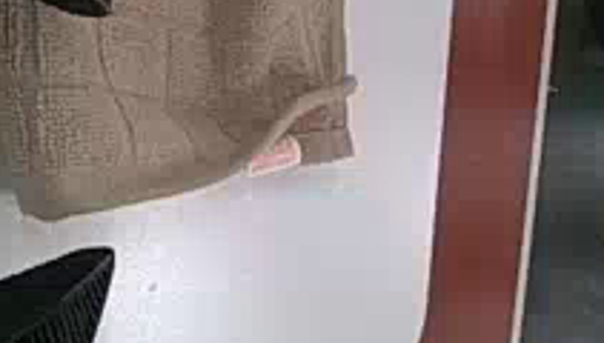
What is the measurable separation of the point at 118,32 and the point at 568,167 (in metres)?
3.212

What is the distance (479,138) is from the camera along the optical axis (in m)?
2.283

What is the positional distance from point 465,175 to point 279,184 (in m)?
2.011

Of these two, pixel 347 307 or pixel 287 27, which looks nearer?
pixel 287 27

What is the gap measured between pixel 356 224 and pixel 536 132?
257.1 centimetres

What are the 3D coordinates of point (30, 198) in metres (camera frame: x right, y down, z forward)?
(-0.083, 0.008, 0.196)

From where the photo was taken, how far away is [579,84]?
3.090m

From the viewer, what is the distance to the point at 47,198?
0.196 metres

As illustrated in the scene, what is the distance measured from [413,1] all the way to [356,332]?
7.96 inches

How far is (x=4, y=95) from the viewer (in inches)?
7.63

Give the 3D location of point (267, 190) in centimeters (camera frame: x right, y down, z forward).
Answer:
(-1.6, 0.9, 30.4)

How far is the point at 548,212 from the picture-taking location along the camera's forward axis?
2965 mm

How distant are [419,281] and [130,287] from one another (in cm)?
22.0

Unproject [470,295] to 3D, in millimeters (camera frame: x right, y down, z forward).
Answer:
(658, 481, 2411)

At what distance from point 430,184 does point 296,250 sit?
12.8 cm

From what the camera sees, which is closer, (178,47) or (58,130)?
(58,130)

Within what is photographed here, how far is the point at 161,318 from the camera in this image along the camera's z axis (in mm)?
270

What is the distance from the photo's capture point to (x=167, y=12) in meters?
0.242

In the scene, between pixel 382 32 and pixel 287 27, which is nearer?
pixel 287 27

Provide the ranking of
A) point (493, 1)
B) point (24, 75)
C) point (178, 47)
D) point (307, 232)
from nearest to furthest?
point (24, 75) < point (178, 47) < point (307, 232) < point (493, 1)

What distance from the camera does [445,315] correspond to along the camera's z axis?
88.95 inches

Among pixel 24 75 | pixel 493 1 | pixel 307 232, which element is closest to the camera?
pixel 24 75

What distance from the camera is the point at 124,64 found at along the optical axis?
0.226 meters
